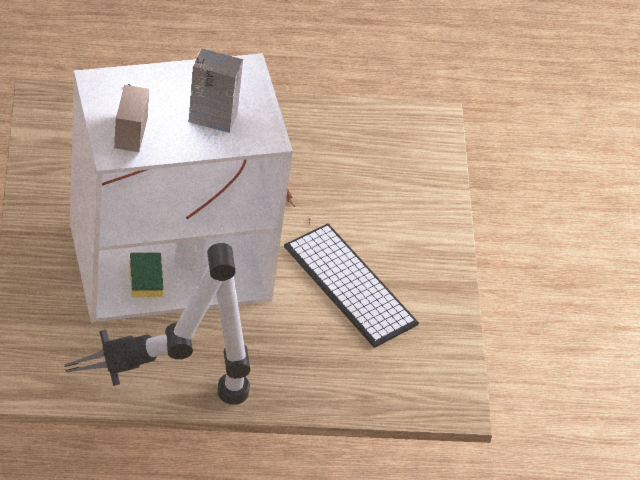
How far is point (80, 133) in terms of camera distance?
480.1cm

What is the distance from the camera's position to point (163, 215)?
4875mm

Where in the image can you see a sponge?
(146, 274)

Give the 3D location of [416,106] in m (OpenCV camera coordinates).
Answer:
(0.245, -0.339, 5.553)

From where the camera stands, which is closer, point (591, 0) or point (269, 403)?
point (269, 403)

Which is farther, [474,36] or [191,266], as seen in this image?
[474,36]

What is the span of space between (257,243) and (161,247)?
0.228 metres

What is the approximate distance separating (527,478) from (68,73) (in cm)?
185.5

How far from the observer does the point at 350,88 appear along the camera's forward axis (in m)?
6.485

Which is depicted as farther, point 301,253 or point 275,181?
point 301,253

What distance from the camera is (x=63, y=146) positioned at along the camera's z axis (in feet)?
17.505

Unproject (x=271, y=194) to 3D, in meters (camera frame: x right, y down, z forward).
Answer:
(-0.109, -0.102, 4.905)

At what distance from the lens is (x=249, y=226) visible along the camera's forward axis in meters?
4.880

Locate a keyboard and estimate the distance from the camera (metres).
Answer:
(351, 285), 5.118 metres

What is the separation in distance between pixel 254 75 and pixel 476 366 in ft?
2.773

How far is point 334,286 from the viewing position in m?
5.110

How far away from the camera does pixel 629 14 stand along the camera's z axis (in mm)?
6829

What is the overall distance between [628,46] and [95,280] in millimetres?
2453

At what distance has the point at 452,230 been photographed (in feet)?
17.347
